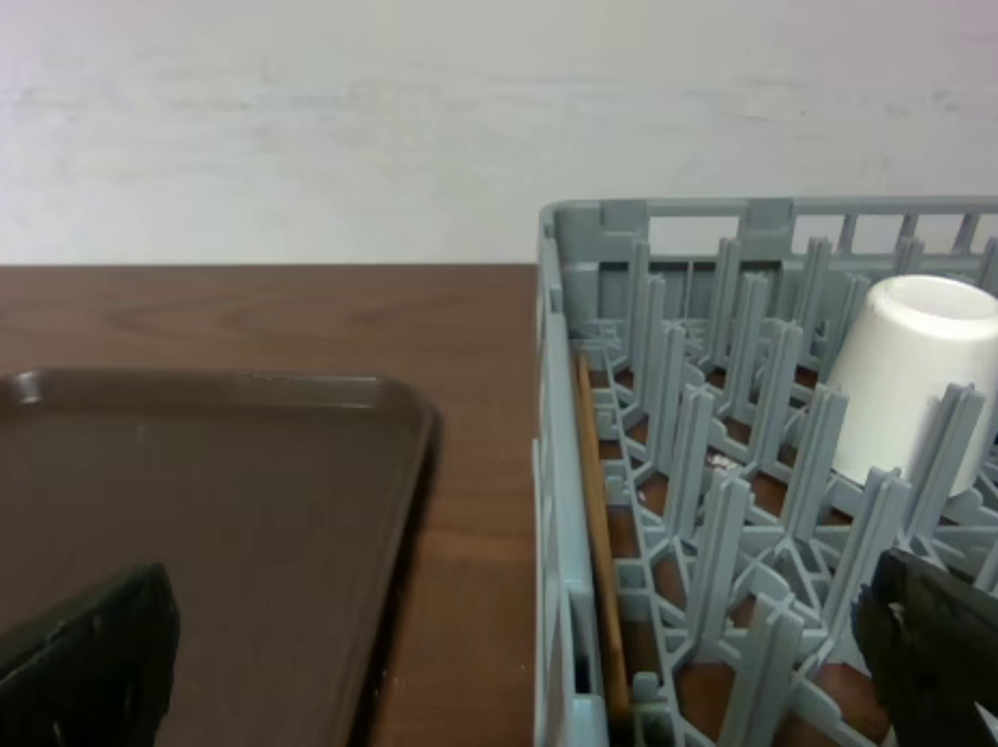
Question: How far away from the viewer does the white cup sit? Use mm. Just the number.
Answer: 286

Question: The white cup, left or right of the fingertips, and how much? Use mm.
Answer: right by 172

